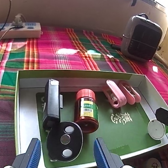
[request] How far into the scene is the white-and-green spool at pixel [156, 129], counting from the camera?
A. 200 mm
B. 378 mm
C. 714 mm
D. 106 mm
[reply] A
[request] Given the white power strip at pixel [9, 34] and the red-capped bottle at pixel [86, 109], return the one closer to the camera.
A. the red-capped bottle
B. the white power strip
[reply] A
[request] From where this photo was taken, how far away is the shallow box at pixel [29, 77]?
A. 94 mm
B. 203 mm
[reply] B
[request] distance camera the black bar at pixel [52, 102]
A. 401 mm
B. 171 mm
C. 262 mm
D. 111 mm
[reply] B
